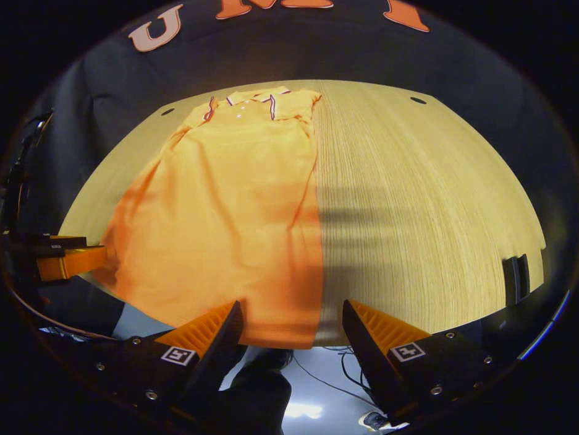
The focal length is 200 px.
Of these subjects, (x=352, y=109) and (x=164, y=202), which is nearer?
(x=164, y=202)

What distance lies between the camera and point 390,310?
0.126m

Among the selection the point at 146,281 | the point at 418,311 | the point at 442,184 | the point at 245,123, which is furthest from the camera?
the point at 245,123

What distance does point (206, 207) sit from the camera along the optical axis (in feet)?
0.665

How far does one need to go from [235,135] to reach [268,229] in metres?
0.205

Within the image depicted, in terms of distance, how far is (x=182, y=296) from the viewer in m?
0.147

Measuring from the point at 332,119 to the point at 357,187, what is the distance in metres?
0.190

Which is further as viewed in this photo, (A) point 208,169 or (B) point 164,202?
(A) point 208,169

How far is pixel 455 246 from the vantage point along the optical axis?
0.486ft

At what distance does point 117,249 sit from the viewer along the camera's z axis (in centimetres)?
17.6

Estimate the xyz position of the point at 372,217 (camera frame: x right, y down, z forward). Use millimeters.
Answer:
(80, 0, 180)

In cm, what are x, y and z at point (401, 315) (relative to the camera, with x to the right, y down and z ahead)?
(9.0, 8.7, 12.2)

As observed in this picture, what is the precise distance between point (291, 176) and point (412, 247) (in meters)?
0.154

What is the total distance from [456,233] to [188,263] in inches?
10.87

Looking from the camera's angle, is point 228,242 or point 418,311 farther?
point 228,242

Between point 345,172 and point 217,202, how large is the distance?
0.150 m

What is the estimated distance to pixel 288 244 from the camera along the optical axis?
17.0 cm

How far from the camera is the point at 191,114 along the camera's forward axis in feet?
1.255

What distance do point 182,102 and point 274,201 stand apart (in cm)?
68.8

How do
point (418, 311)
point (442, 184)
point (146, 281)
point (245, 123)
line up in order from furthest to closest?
point (245, 123) > point (442, 184) > point (146, 281) > point (418, 311)

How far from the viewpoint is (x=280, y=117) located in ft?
1.027

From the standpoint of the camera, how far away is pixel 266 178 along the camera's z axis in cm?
22.3

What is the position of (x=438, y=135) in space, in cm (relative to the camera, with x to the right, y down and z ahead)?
(28.3, -17.9, 26.8)
